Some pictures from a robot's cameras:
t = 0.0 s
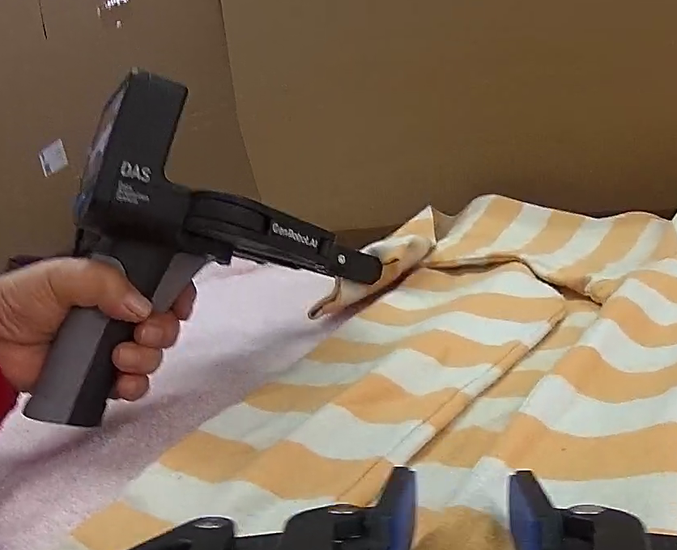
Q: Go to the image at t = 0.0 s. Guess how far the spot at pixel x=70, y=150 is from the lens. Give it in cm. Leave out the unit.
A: 86.4
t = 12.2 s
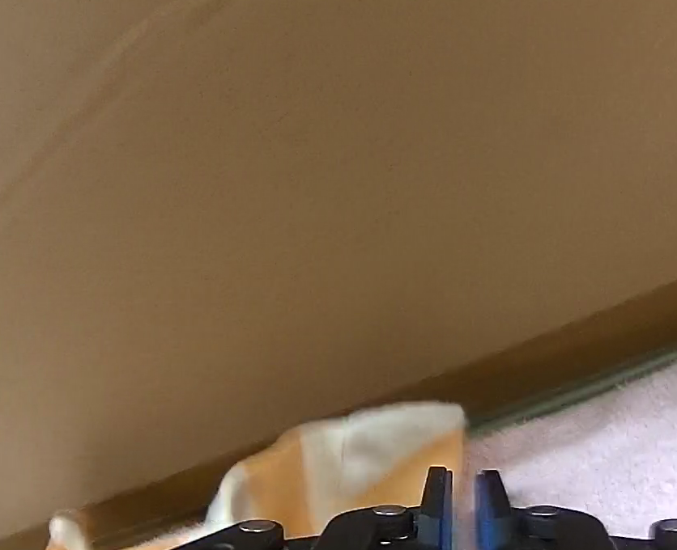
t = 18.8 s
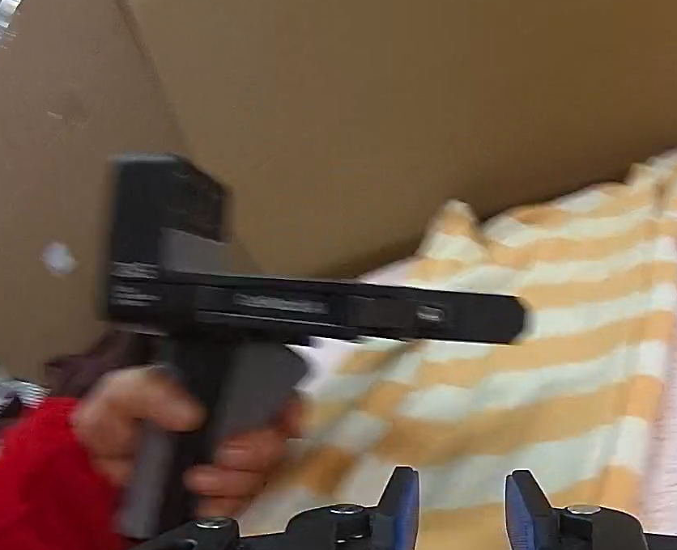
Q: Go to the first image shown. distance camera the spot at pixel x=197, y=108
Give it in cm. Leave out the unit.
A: 69.7
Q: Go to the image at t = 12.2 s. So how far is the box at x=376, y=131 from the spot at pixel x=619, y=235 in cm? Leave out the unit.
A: 9.5
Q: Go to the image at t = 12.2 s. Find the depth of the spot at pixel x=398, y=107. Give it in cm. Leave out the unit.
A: 19.2
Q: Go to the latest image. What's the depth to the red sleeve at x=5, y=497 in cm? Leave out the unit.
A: 26.2
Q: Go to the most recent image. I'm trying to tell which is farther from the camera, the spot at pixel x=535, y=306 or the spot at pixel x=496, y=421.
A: spot at pixel x=535, y=306
